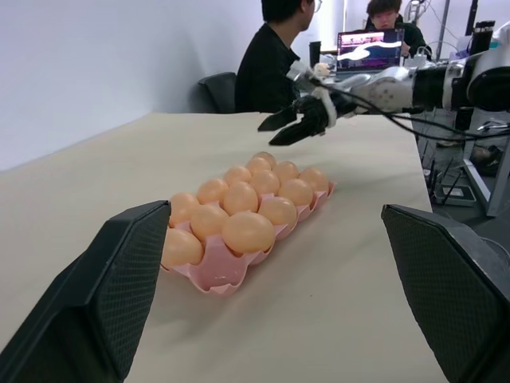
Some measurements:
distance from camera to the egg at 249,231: 10 inches
